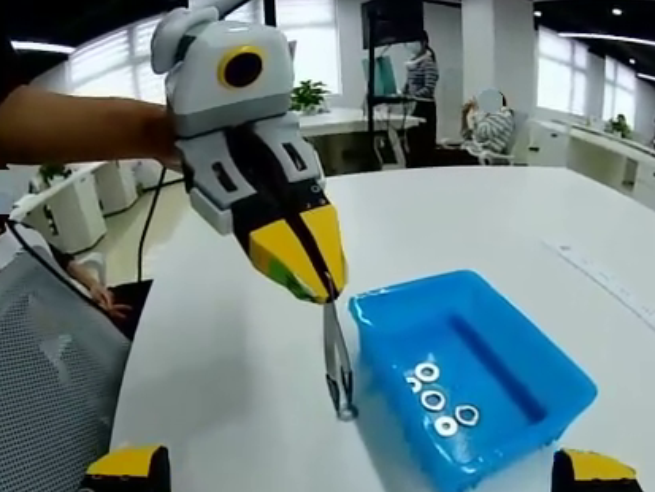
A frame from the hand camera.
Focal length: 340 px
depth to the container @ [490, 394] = 21.8 cm
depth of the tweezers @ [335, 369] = 19.2 cm
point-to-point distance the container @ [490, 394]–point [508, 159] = 214.7 cm
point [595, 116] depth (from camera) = 414.9 cm
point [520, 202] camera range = 60.5 cm
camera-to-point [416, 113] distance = 226.3 cm
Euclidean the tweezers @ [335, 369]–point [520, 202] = 59.4 cm
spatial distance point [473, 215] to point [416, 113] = 198.4 cm
